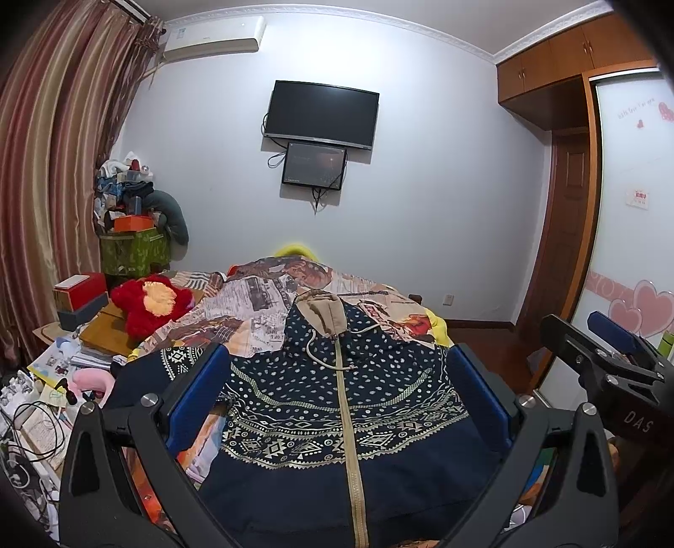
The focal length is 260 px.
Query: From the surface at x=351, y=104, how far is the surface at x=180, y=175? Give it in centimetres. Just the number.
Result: 135
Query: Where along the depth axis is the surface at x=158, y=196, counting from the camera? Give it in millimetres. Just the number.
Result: 1395
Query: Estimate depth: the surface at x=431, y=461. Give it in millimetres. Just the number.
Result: 237
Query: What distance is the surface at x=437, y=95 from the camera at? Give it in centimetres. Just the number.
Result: 157
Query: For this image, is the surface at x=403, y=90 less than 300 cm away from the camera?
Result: Yep
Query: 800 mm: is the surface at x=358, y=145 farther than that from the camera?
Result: Yep
